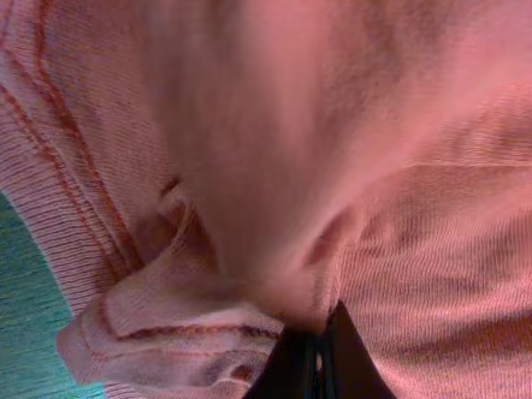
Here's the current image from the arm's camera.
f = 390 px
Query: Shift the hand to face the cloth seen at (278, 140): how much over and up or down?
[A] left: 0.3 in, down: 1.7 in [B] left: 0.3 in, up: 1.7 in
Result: B
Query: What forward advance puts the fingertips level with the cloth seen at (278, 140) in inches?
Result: 0.3 in.
